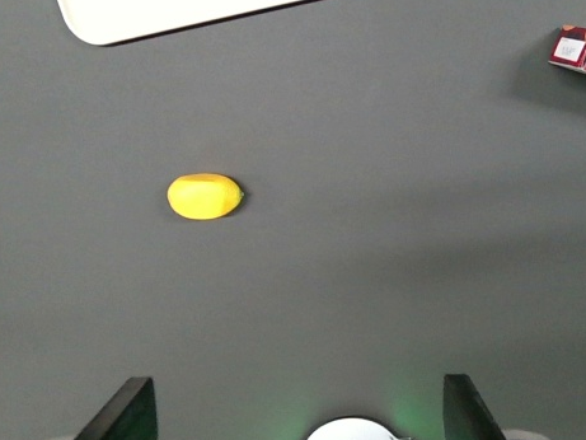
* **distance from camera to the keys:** not found
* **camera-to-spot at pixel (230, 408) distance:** 695 mm
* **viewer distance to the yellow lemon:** 571 mm
